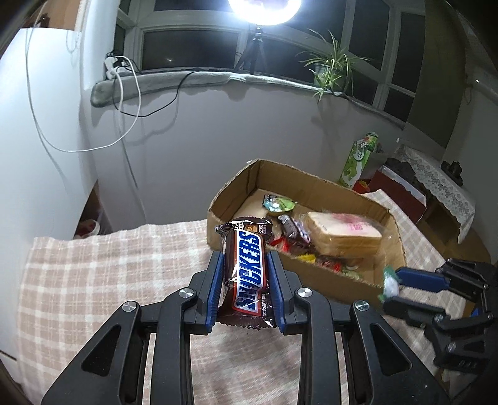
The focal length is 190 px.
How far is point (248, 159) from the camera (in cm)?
67.8
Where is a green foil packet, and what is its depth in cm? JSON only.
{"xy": [279, 202], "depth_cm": 28.3}
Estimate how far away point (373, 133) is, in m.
0.738
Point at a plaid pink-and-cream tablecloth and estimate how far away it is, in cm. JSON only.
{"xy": [102, 268], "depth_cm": 18.4}
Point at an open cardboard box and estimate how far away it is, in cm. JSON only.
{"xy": [237, 187], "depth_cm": 27.2}
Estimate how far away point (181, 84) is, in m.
0.438
